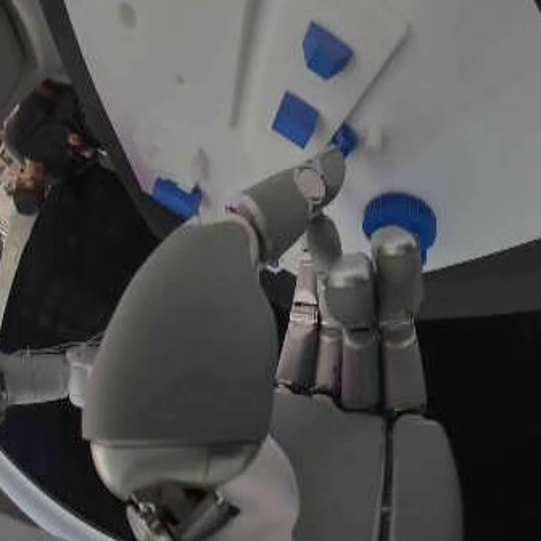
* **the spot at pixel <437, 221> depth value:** 145 mm.
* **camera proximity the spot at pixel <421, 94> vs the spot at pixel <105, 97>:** The spot at pixel <421, 94>.
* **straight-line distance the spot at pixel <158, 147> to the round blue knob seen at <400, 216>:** 224 mm.
